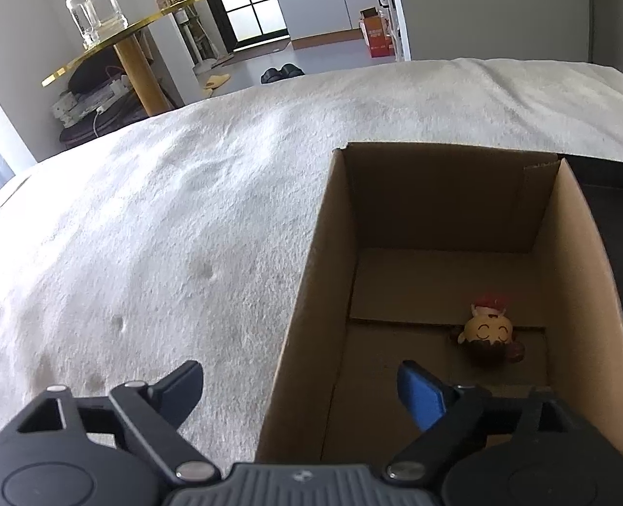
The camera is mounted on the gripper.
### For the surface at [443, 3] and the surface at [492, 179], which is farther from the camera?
surface at [443, 3]

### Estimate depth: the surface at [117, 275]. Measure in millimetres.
361

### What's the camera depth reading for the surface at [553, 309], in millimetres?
189

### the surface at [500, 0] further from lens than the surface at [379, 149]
Yes

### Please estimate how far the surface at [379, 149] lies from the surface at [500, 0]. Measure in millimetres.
1488

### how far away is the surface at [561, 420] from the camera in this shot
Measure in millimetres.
70

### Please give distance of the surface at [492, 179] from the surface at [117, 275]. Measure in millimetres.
373

